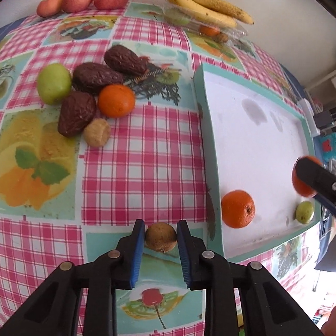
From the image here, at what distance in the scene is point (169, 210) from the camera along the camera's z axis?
0.144m

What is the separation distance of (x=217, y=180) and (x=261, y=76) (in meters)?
0.293

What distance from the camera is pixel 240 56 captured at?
260mm

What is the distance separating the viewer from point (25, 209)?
9.9 cm

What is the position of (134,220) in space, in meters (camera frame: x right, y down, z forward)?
(-0.029, 0.046, 0.132)

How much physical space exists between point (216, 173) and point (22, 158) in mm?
185

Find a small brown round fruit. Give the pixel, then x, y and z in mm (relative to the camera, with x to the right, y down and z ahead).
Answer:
(160, 237), at (-5, 48, 105)

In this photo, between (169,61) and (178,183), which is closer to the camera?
(178,183)

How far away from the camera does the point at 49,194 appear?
11.1cm

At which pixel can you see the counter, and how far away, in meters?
(143, 159), 0.147 meters

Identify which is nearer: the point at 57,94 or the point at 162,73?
the point at 57,94

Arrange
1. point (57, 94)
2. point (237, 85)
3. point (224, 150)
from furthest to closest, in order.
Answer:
1. point (237, 85)
2. point (224, 150)
3. point (57, 94)

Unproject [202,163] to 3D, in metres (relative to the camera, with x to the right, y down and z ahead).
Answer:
(0.036, -0.005, 0.167)

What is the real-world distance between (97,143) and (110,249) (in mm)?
91

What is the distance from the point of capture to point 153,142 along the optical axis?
154 millimetres

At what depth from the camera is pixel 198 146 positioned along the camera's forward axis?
0.558ft

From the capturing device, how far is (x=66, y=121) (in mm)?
112

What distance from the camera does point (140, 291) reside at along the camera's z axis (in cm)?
11.3

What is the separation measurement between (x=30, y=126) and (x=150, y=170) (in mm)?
136
